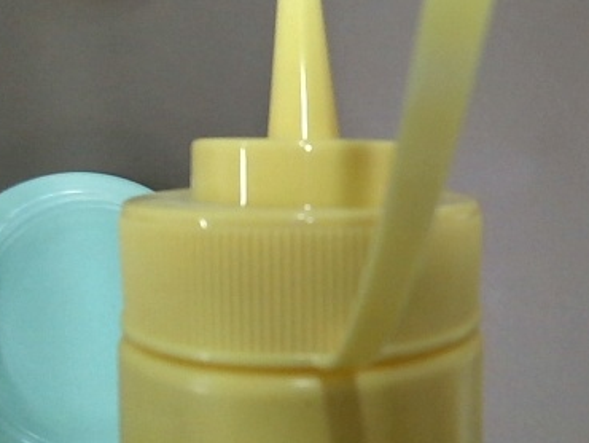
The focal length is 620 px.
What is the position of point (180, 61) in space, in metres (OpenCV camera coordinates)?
(-0.076, -0.108, 0.426)

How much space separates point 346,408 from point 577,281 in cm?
37.0

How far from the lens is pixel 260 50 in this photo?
0.422m

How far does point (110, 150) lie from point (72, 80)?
2.13 inches

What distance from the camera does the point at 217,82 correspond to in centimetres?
42.4

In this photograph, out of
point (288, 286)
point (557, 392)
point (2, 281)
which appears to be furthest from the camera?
point (2, 281)

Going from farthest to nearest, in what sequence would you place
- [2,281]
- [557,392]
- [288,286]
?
[2,281], [557,392], [288,286]

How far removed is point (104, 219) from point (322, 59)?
343 mm

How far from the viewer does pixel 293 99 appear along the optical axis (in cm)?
9.7

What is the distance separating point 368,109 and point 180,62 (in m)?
0.130

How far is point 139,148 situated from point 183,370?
36.2cm

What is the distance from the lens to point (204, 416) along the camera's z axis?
82 mm

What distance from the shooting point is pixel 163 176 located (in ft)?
1.398

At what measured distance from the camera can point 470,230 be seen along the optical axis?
301 millimetres

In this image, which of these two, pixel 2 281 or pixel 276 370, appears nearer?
pixel 276 370

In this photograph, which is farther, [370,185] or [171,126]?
[171,126]

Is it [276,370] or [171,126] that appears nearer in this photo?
[276,370]

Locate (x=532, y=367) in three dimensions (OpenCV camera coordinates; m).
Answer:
(0.161, 0.099, 0.402)

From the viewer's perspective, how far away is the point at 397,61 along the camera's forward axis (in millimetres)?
414

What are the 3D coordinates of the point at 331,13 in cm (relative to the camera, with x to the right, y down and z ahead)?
(2.6, -14.1, 41.8)

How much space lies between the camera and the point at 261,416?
0.079m

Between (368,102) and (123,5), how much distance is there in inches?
7.01

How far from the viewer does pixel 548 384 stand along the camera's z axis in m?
0.400
